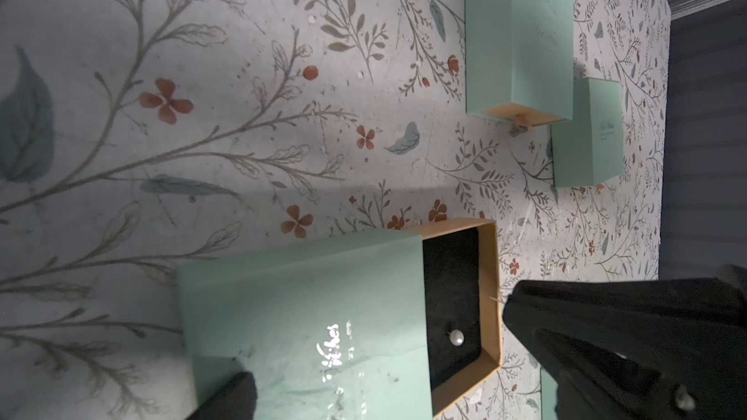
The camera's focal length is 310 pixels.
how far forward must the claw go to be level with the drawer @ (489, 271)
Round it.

0.08 meters forward.

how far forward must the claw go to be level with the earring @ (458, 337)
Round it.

0.06 meters forward.

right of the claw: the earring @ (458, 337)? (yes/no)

yes

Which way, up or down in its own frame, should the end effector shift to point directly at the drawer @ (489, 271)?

Shift down.

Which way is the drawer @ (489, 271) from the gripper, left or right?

That's right.

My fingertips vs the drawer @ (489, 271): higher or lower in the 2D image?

The fingertips are lower in the 2D image.

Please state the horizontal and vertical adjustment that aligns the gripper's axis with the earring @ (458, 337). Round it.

It's 0.03 meters right and 0.05 meters down.

